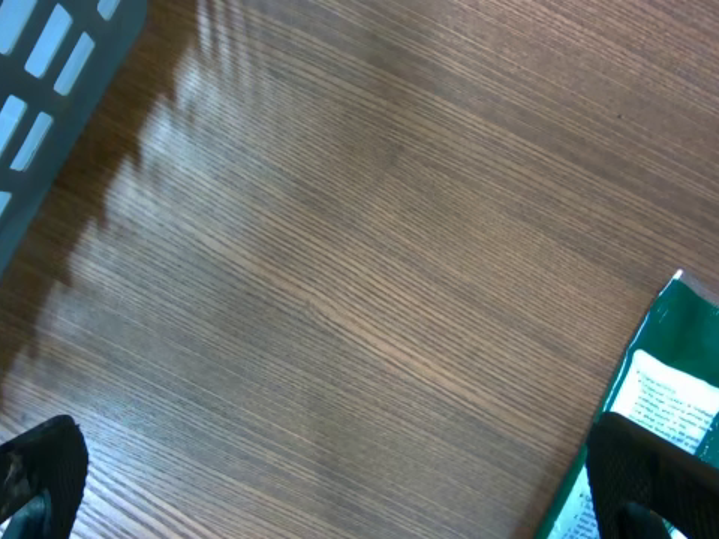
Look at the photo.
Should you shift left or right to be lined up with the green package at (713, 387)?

right

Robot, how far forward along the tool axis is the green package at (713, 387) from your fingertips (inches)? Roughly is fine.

5

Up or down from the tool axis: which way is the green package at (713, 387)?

down

